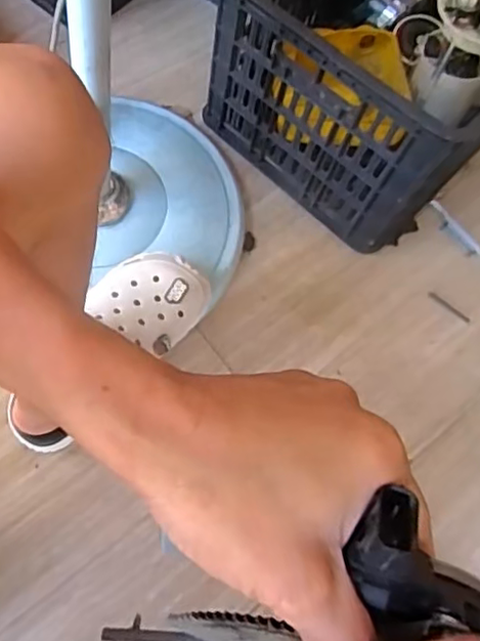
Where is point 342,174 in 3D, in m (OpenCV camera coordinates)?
(0.121, -0.185, 0.744)

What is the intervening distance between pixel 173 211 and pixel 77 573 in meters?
0.42

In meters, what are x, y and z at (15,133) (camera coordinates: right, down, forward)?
(-0.109, -0.091, 0.271)

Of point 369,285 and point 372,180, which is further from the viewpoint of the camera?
point 369,285

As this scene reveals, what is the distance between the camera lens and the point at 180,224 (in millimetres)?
746

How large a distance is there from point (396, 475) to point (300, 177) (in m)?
0.62

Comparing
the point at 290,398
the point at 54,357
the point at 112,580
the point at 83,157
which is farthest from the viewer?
the point at 112,580

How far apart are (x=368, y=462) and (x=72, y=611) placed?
20.76 inches

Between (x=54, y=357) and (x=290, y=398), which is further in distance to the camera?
(x=290, y=398)

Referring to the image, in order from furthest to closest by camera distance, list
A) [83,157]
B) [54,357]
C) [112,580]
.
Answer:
[112,580] → [83,157] → [54,357]

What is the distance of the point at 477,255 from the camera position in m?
0.84

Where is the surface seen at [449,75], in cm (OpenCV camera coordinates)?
(26.4, -32.0, 77.4)

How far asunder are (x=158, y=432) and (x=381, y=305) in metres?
0.62

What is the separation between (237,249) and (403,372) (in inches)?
9.74

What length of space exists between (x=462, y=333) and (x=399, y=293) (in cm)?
8.6

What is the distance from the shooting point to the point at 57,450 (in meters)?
0.68

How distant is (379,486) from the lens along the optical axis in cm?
22.9

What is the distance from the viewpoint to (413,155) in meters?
0.63

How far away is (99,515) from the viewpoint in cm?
67.9

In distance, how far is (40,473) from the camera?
2.234 feet

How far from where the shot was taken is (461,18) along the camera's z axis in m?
0.70

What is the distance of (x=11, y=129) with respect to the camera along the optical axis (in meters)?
0.27

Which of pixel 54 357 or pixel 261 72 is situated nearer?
pixel 54 357
